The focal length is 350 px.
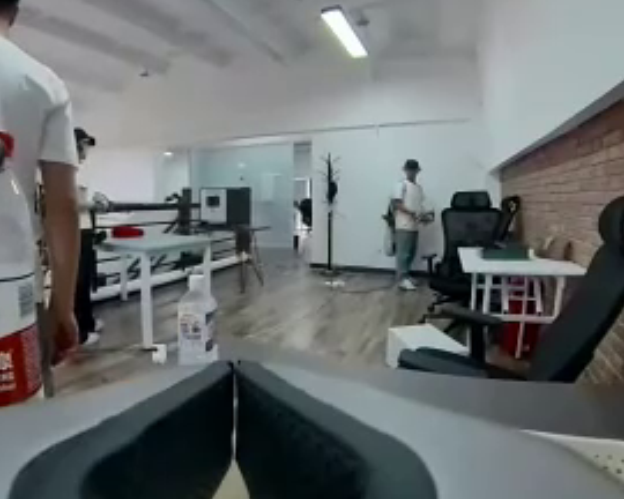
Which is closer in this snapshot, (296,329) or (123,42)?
(296,329)

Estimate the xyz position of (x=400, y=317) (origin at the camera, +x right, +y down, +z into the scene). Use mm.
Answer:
(818, 628, 3270)

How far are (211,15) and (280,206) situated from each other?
301.9cm

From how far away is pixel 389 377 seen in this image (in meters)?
0.677

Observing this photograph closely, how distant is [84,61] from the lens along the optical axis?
4.221 meters

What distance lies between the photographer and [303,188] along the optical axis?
5.403 metres

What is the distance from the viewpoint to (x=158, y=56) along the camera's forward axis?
4.775m

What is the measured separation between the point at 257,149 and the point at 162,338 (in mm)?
3685

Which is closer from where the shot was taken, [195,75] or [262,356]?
[262,356]

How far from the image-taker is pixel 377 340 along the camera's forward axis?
275.2 cm

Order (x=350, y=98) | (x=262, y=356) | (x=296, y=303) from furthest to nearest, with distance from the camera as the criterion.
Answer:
(x=350, y=98) → (x=296, y=303) → (x=262, y=356)

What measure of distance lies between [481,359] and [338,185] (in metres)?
3.933

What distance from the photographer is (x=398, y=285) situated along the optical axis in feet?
14.533

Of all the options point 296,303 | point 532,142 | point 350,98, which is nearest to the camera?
point 532,142

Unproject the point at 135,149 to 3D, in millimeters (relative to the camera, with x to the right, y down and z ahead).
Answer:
(-3147, -1767, 5516)

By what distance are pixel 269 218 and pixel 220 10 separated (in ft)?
10.362

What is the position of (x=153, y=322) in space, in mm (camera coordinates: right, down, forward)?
(-1378, 686, 2900)

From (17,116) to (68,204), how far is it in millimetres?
220

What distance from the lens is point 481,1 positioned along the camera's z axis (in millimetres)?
3049

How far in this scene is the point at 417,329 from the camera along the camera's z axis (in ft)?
7.578

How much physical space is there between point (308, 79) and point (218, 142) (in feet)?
5.992

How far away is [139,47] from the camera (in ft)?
14.316

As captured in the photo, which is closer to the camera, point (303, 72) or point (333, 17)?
point (333, 17)
